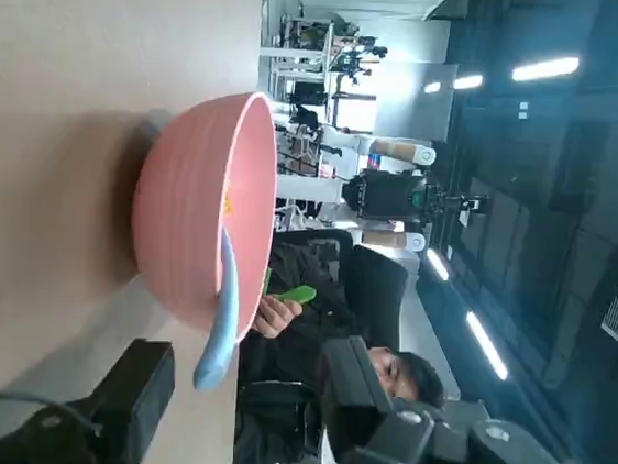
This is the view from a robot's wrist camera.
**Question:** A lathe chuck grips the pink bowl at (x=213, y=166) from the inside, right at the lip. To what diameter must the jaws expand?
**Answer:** 5 inches.

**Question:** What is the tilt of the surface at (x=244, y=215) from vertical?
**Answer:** 17 degrees.

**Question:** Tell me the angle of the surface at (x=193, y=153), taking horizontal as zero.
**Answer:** 68 degrees.

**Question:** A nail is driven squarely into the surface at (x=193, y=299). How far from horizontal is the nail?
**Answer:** 15 degrees.

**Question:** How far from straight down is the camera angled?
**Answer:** 88 degrees.

